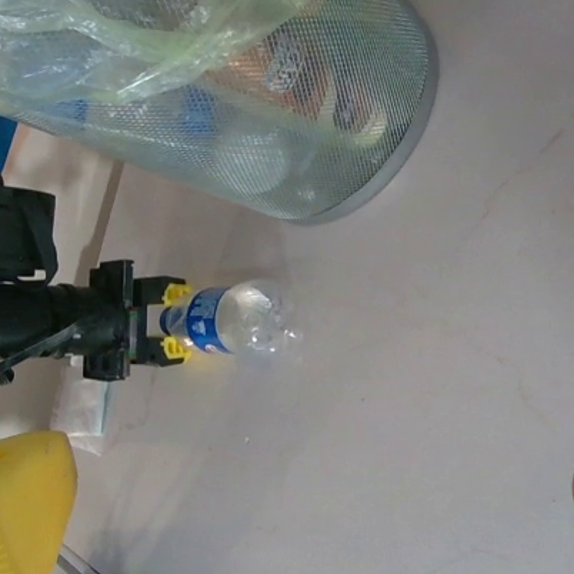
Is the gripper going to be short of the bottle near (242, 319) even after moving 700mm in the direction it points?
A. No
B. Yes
A

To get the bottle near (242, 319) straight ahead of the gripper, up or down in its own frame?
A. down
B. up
A

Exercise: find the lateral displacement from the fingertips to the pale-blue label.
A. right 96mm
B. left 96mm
B

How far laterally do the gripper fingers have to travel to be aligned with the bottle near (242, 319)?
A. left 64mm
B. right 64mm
A

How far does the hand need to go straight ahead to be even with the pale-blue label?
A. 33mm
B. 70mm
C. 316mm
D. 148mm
C

